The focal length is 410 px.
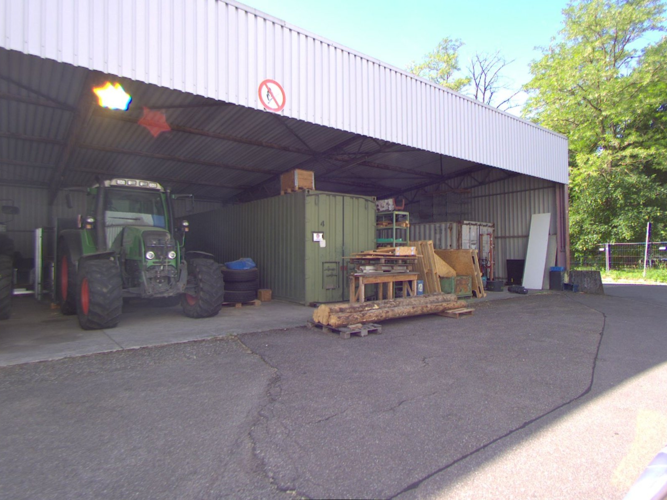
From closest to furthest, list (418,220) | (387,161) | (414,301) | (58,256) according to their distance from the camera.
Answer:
(414,301), (58,256), (387,161), (418,220)

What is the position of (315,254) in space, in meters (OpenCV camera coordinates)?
(-0.45, 0.12, 10.57)

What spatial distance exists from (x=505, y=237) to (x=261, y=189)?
1144 cm

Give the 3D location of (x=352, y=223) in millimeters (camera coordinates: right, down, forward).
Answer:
(536, -708, 11336)

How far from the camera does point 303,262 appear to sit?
10.4m

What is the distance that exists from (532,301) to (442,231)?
5.90 meters

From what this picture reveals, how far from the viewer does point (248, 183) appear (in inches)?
771

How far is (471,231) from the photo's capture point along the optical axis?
16453 millimetres

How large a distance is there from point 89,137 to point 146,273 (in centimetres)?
745

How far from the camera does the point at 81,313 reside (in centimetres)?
769

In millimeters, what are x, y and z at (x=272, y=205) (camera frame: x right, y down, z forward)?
(-1706, -1207, 11636)

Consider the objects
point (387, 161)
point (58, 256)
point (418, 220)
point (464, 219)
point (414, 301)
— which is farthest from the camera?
point (418, 220)

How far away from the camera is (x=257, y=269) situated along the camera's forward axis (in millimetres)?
12428

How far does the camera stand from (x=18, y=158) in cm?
1438

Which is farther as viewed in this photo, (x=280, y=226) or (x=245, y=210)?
(x=245, y=210)

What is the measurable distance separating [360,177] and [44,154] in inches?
488

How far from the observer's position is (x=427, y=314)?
29.7 ft

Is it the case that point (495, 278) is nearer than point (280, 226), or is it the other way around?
point (280, 226)

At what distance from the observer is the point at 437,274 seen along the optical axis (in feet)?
38.1

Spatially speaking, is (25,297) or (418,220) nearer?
(25,297)

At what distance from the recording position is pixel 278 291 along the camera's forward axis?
11243 millimetres

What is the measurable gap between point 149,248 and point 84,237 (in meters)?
1.87

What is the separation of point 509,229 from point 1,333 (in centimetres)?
1677
